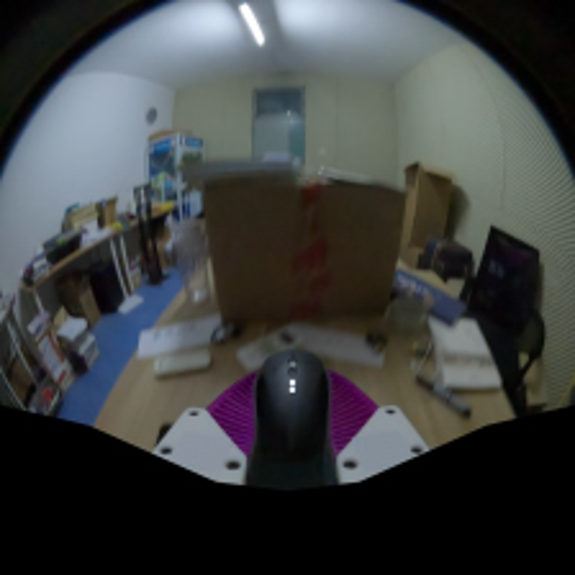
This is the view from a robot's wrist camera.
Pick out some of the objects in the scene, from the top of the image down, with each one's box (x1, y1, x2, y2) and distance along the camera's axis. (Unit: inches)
1. cardboard box: [400, 164, 452, 249]; 62.1 in
2. cardboard box: [205, 175, 406, 321]; 16.7 in
3. cardboard box: [95, 198, 118, 228]; 66.0 in
4. clear plastic bottle: [175, 218, 210, 305]; 19.6 in
5. blue book: [393, 270, 467, 326]; 19.9 in
6. clear plastic cup: [390, 295, 429, 336]; 17.6 in
7. white paper sheet: [139, 313, 221, 359]; 17.3 in
8. open notebook: [429, 318, 501, 390]; 13.2 in
9. black marker pen: [416, 375, 470, 418]; 11.1 in

